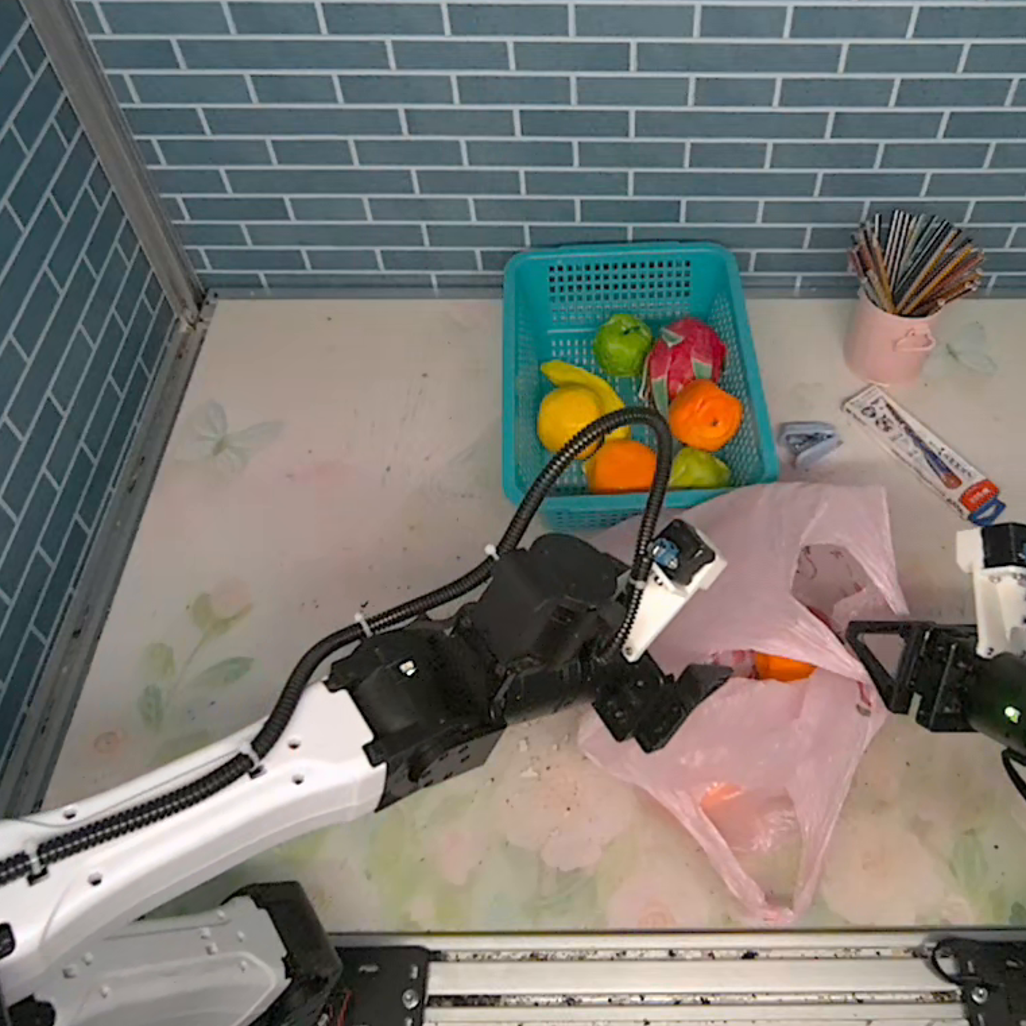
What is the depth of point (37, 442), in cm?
94.9
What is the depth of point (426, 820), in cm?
84.1
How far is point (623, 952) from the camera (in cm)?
78.7
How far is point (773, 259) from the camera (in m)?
1.221
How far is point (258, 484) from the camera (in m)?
1.067
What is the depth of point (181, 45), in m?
1.011
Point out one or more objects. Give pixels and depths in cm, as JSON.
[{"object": "pink metal pencil bucket", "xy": [885, 348], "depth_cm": 110.1}, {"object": "aluminium base rail", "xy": [581, 1013], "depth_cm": 75.9}]
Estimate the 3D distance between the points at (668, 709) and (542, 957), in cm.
28.5
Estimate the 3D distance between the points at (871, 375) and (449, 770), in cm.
74.0
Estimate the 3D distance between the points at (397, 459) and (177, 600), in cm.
25.4
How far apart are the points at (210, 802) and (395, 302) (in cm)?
84.2
